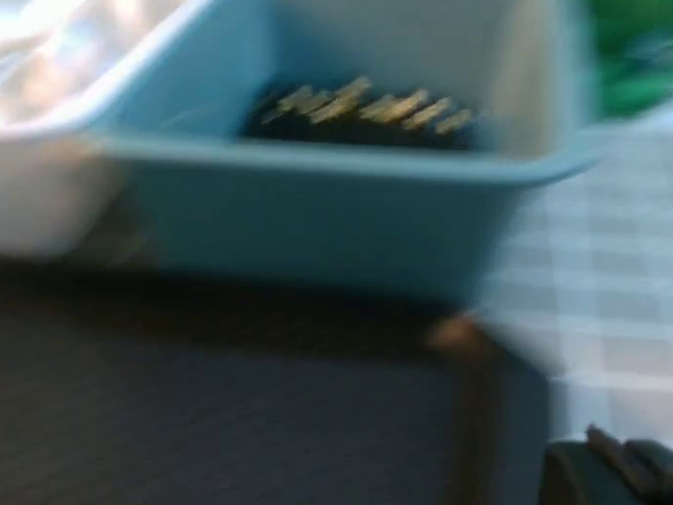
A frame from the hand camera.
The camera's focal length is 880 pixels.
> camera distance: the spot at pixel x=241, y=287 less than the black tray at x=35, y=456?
no
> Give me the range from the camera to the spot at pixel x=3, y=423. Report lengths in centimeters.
Looks like 35.8 centimeters.
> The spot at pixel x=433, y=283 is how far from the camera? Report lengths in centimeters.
42.3 centimeters or so.
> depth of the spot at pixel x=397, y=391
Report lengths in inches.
It's roughly 15.4 inches from the lens.
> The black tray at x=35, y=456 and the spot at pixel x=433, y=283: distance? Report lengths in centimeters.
It's about 19.6 centimeters.
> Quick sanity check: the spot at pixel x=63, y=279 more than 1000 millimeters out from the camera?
no
